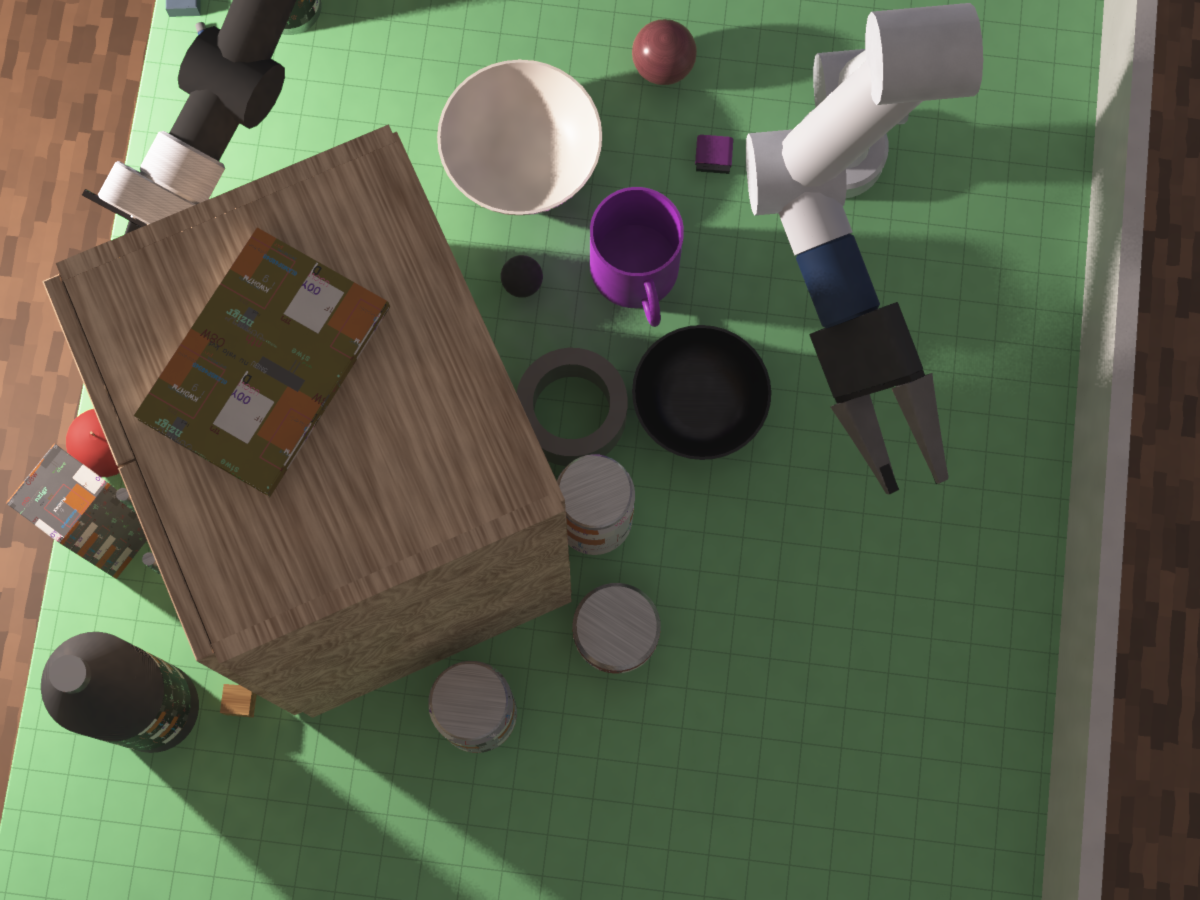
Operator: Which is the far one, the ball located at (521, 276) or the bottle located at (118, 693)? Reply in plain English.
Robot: I think the ball.
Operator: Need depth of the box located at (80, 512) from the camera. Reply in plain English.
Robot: Depth: 1.68 m.
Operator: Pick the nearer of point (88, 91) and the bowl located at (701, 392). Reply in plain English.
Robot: The closer one is the bowl located at (701, 392).
